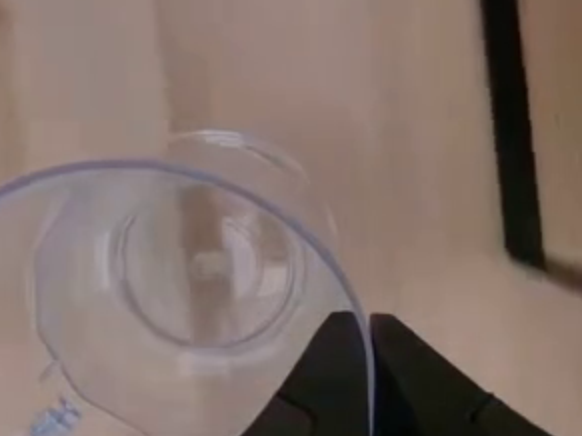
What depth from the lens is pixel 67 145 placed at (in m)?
0.202

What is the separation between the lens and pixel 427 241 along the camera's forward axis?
19.7 cm

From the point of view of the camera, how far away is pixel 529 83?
19.2 centimetres

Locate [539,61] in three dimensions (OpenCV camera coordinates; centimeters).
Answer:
(7.4, -4.7, 19.1)

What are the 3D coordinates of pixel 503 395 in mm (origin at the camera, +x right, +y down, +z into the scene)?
(66, 55, 199)

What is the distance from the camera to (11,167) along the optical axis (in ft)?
0.668

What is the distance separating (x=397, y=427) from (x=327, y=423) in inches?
0.63

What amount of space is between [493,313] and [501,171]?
44 millimetres

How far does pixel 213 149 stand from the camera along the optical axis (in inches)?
7.82

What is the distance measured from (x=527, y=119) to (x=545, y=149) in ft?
0.035

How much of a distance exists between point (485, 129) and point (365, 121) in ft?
0.119

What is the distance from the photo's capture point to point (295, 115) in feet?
0.646

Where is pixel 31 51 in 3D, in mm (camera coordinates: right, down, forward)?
(-79, -51, 201)

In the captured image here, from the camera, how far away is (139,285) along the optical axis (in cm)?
18.5

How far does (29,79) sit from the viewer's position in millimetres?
201

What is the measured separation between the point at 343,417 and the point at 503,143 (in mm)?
145

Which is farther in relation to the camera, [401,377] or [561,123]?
[561,123]

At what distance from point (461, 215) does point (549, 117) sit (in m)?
0.039

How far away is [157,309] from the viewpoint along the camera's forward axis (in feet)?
0.608
